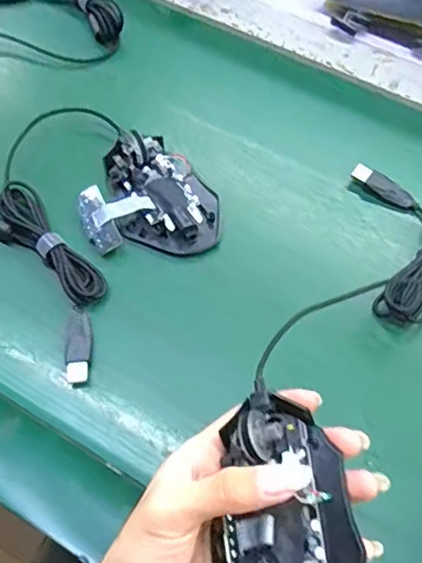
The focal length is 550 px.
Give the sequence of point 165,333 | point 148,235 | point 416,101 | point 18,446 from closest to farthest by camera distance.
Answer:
point 18,446 < point 165,333 < point 148,235 < point 416,101

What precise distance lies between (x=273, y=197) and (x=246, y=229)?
0.133ft

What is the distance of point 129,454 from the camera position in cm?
32.5

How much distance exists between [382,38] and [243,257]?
0.931 feet

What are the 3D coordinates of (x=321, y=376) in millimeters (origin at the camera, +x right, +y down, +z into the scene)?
(77, 67, 377)

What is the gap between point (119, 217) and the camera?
0.41 metres

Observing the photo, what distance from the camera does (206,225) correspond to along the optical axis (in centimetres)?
41.4

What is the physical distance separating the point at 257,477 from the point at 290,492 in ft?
0.05

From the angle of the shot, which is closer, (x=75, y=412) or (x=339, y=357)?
(x=75, y=412)

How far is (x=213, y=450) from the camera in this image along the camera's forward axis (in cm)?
27.7

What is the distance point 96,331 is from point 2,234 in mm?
103

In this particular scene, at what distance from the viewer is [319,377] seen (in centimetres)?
37.6

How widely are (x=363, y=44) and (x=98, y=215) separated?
0.32 metres

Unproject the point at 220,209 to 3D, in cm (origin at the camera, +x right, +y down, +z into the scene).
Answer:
(0.7, -5.2, 42.4)

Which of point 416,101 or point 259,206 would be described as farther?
point 416,101

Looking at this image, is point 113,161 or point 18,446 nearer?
point 18,446

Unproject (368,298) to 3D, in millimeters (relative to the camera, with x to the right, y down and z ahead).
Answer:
(110, 13, 381)

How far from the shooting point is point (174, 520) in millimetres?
236

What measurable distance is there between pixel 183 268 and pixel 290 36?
11.03 inches

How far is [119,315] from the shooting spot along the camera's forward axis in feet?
1.24

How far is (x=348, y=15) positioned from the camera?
54.8 centimetres

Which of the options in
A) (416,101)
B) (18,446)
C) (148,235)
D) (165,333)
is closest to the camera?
(18,446)

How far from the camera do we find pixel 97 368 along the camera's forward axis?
0.36 m
